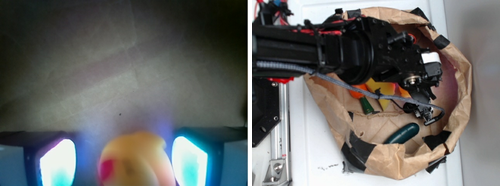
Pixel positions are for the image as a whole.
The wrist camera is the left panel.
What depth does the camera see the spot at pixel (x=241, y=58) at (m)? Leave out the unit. 0.063
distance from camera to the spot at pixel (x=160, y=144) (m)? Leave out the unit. 0.065
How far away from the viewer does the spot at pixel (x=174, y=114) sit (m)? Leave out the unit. 0.064
